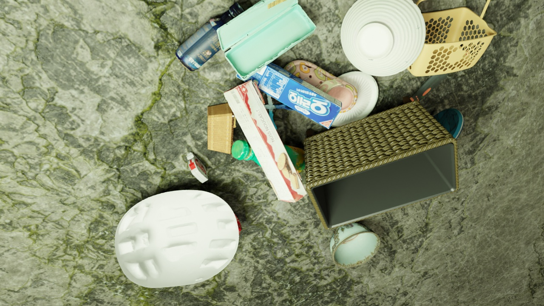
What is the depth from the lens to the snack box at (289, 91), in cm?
82.3
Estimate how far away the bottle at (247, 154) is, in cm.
93.5
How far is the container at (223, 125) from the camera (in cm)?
89.1
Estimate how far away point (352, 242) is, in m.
1.19
